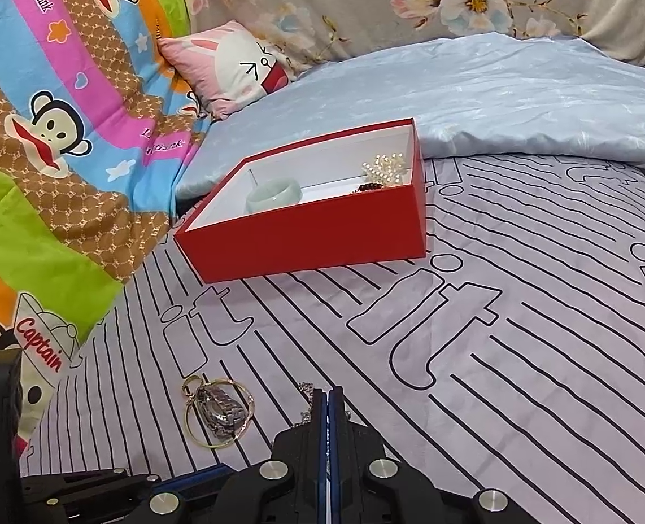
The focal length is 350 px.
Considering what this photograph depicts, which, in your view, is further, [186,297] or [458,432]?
[186,297]

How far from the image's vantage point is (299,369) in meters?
0.23

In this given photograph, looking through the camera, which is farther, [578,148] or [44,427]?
[578,148]

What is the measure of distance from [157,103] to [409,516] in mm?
962

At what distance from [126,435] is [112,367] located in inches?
3.72

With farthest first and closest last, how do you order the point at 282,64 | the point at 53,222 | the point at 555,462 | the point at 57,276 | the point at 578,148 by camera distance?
the point at 282,64, the point at 53,222, the point at 57,276, the point at 578,148, the point at 555,462

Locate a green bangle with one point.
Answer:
(271, 193)

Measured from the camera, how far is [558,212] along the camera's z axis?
0.27m

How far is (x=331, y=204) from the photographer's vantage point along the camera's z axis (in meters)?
0.26

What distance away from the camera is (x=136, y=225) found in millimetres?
569

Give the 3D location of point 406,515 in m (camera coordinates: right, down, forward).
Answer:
(0.017, 0.050, 0.055)

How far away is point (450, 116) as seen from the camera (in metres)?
0.43

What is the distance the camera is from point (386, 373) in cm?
20.7

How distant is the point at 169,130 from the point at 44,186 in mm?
374

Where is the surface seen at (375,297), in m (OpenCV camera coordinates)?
(0.040, 0.026, 0.260)

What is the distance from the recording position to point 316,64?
3.673ft

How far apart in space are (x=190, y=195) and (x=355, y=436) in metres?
0.56

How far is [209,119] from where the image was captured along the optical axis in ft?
3.01
